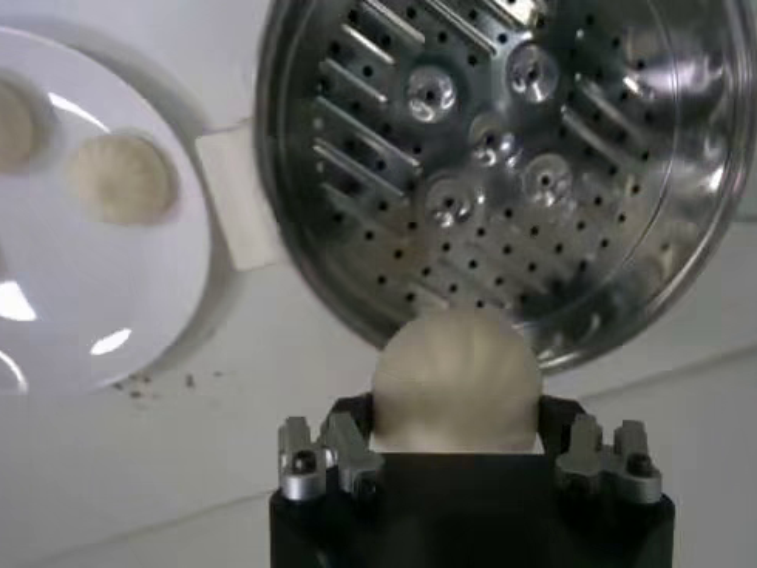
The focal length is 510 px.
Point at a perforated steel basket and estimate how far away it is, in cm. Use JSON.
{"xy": [550, 141], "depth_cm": 36.2}
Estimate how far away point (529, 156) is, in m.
0.363
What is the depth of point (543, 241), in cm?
38.0
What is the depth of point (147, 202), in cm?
45.8
